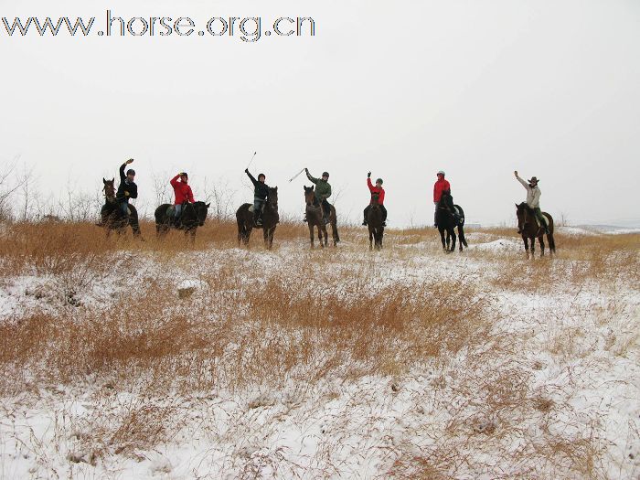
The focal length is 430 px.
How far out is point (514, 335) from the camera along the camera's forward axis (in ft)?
18.9

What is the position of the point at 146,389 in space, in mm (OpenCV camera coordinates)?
(-1770, 1523, 4344)

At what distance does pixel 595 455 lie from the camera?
3592 mm

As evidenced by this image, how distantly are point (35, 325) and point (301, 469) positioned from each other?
4144 millimetres

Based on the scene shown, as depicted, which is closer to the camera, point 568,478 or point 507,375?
point 568,478

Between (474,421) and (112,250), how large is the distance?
823 cm

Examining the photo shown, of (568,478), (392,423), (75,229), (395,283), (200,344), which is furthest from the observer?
(75,229)

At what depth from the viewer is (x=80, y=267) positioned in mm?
8031

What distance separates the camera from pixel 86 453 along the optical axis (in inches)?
136

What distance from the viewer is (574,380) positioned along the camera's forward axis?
4746 millimetres

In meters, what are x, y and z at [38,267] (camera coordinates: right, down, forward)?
(-5.09, 0.50, 7.70)

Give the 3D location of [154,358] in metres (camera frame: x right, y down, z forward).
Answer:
(-1.90, 1.37, 4.89)

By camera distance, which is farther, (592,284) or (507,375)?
(592,284)

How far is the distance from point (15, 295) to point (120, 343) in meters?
3.14

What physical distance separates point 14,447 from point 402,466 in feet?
10.4

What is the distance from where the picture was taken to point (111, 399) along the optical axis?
4.23 m

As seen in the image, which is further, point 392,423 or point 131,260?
point 131,260

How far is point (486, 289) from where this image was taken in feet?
27.9

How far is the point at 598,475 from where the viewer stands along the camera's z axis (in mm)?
3398

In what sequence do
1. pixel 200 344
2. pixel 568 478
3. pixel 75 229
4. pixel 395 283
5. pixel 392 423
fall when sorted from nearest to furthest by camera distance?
pixel 568 478 → pixel 392 423 → pixel 200 344 → pixel 395 283 → pixel 75 229

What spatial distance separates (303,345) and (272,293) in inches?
92.1

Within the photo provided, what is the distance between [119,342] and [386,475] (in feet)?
11.3

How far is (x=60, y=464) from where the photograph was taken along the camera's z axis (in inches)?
132
